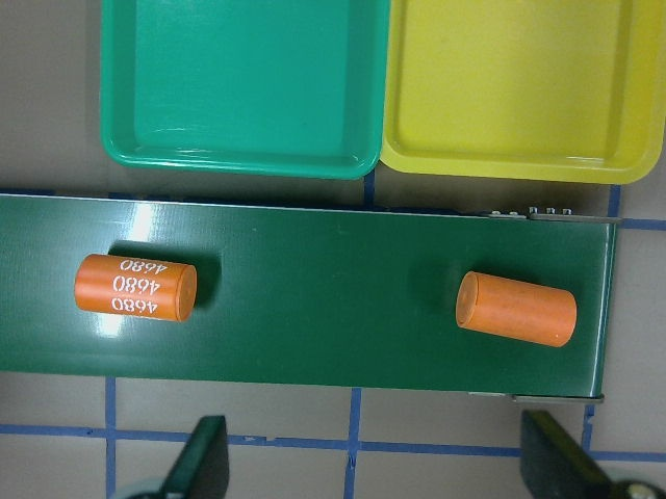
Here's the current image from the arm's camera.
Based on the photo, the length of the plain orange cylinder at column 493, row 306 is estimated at 9 centimetres.
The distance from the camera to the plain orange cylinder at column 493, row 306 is 38 centimetres.
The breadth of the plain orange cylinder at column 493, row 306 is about 5 centimetres.
